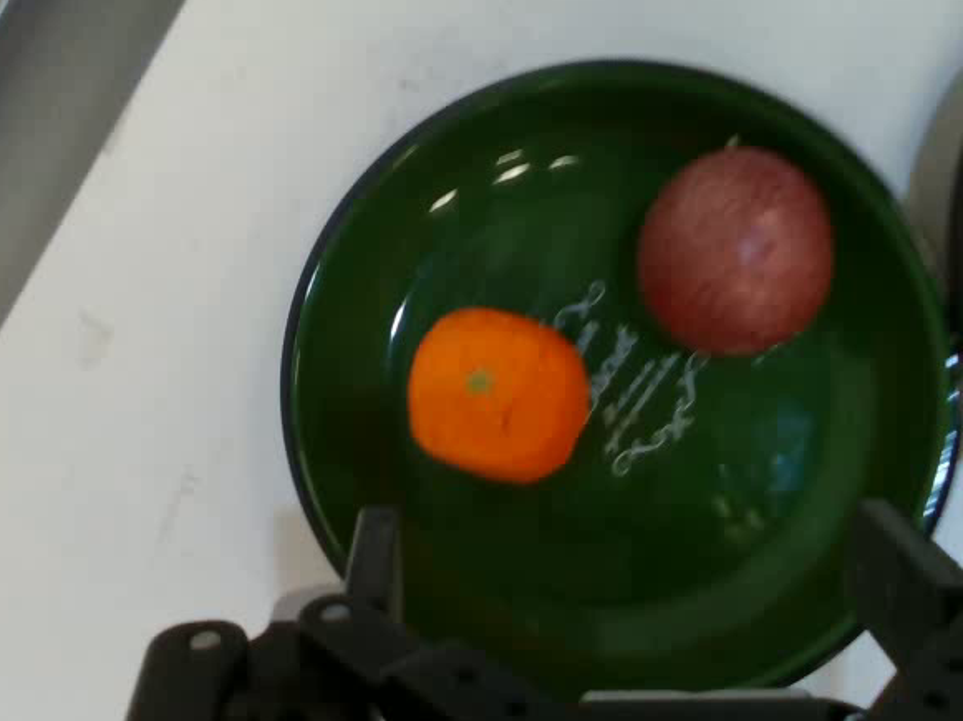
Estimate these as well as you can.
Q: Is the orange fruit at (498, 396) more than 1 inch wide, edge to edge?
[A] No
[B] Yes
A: [B]
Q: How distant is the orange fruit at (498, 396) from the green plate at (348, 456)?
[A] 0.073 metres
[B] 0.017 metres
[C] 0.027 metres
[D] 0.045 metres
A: [A]
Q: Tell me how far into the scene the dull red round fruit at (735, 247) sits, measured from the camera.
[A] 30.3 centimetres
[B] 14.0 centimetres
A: [A]
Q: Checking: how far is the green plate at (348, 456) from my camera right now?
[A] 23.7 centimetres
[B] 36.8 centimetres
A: [B]
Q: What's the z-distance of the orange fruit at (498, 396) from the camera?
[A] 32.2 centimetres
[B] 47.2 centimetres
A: [A]
